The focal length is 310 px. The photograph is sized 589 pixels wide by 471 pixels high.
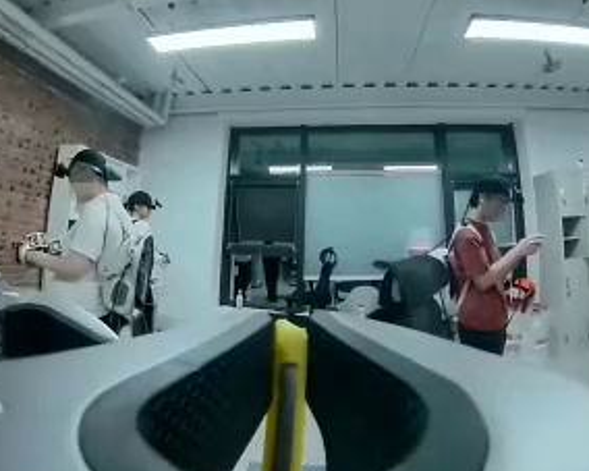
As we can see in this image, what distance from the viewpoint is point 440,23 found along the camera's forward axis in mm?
1960

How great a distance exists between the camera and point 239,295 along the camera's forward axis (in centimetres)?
363.9

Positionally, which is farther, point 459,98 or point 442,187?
point 442,187

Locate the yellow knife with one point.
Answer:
(276, 463)

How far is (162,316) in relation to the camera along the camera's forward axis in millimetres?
3510

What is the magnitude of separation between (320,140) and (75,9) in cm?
285.1

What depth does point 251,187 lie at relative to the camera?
370.0cm

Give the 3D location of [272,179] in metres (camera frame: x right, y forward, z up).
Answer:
(-0.259, 3.668, 0.656)

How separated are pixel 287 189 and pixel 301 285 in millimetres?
1101

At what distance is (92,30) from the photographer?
2025 millimetres

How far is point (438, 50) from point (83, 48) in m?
3.380

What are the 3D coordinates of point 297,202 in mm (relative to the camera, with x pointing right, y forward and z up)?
(37, 3617, 378)

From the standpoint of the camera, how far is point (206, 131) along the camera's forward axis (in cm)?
351.0

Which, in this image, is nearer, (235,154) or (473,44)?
(473,44)

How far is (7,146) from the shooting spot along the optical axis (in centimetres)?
187.3

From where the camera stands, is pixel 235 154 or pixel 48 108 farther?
pixel 235 154

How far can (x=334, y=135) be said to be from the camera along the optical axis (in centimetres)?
361.7

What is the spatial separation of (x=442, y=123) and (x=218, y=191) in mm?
2794
